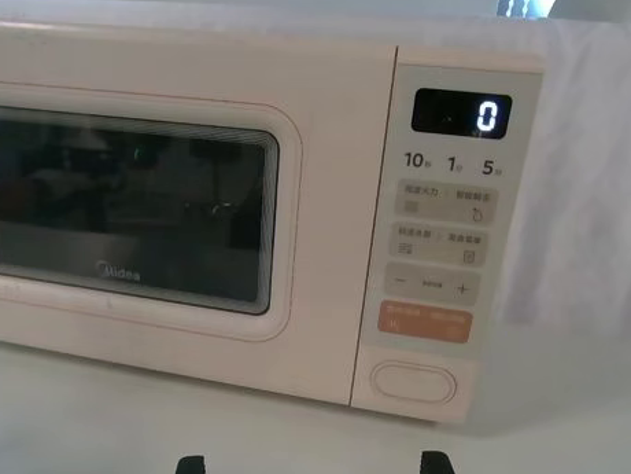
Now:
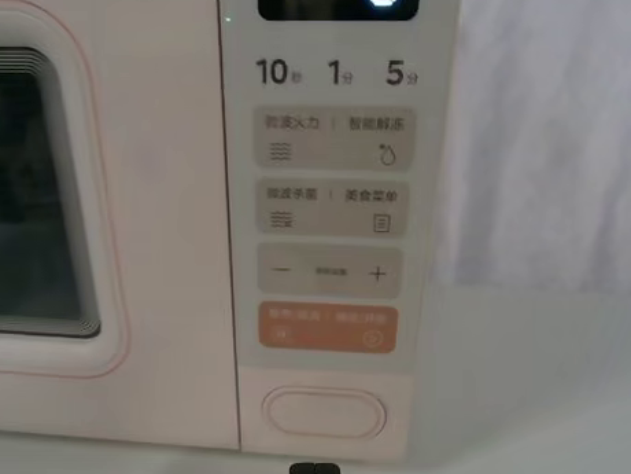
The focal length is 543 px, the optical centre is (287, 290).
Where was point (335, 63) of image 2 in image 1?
[452, 159]
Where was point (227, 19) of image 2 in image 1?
[391, 128]
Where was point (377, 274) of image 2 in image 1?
[462, 289]
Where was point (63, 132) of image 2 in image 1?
[276, 182]
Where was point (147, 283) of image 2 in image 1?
[309, 281]
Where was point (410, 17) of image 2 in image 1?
[501, 137]
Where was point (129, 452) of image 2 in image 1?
[268, 401]
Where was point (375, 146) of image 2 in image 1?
[470, 209]
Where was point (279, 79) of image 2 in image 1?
[417, 164]
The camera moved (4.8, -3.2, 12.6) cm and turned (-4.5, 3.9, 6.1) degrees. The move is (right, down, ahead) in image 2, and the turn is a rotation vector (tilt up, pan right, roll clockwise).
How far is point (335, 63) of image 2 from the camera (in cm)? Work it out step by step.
Same point in image 1: (452, 159)
Lens distortion: small
Corrected for the turn = (452, 159) rotated by (4.5, -3.9, -6.1) degrees = (399, 101)
Shift in x = 399 - 335 = 64 px
Pixels from centre = 399 - 287 = 112 px
Depth = (focal length * move right - pixels from centre * move ahead) / shift = (543 * 4.8 - 112 * 12.6) / 64 = (2606.4 - 1411.2) / 64 = 1195.2 / 64 = 18.7 cm
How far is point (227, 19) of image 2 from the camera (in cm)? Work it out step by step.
Same point in image 1: (391, 128)
Lens distortion: small
Corrected for the turn = (391, 128) rotated by (4.5, -3.9, -6.1) degrees = (335, 74)
Shift in x = 335 - 227 = 108 px
Pixels from centre = 335 - 287 = 48 px
Depth = (focal length * move right - pixels from centre * move ahead) / shift = (543 * 4.8 - 48 * 12.6) / 108 = (2606.4 - 604.8) / 108 = 2001.6 / 108 = 18.5 cm
